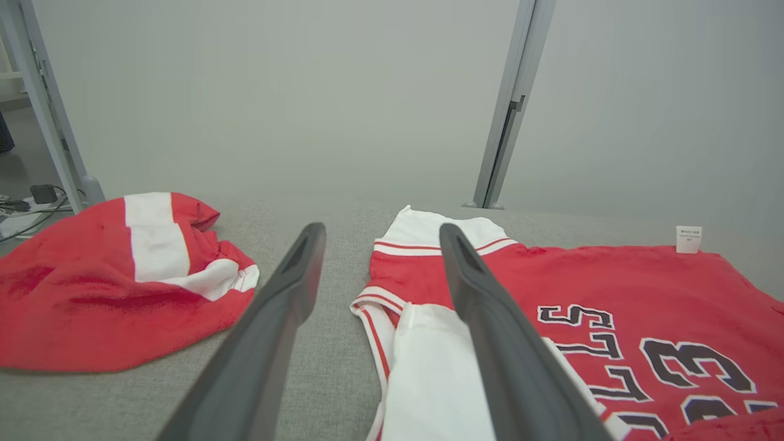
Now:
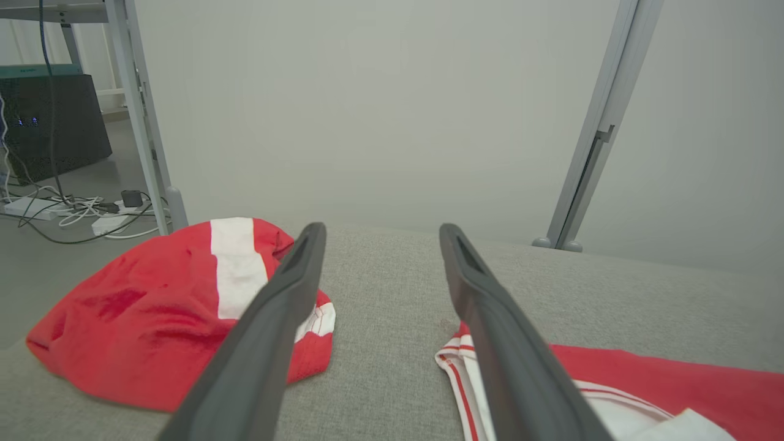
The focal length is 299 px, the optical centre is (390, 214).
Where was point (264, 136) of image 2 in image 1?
[186, 116]
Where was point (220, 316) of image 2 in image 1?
[138, 280]
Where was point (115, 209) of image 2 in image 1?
[25, 207]
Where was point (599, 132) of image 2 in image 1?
[512, 102]
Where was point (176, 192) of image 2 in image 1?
[93, 181]
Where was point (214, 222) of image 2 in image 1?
[129, 197]
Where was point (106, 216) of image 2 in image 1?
[15, 215]
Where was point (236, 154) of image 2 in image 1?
[157, 135]
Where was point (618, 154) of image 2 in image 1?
[530, 121]
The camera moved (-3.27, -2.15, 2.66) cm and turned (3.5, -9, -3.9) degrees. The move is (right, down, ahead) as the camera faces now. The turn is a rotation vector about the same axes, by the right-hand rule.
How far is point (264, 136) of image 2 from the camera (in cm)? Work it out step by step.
Match in image 1: (186, 116)
Lens distortion: small
With the camera's turn undone = (186, 116) rotated by (-3.5, 9, 3.9) degrees = (257, 132)
Parallax in x = 257 − 264 = -7 px, too small to triangulate
Depth by eye ≈ 70.9 cm
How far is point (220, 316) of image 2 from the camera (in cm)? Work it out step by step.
Match in image 1: (138, 280)
Lens distortion: small
With the camera's turn undone = (138, 280) rotated by (-3.5, 9, 3.9) degrees = (203, 277)
Parallax in y = 277 − 316 = -39 px
Pixels from centre = 277 − 214 = 63 px
Depth = (focal length × move down − pixels from centre × move ahead) / parallax = (299 × (-2.15) − 63 × 2.66) / (-39) = (-642.85 − 167.58) / (-39) = -810.43 / (-39) = 20.8 cm
